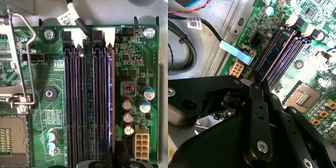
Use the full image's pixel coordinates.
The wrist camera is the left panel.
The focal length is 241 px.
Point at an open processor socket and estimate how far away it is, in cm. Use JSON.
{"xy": [0, 137], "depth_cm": 18.3}
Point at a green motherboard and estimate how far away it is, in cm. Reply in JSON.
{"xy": [141, 65], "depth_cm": 17.5}
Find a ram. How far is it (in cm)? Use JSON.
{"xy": [111, 102], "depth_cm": 15.9}
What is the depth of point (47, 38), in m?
0.174
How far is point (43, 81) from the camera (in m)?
0.178
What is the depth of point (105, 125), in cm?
17.3
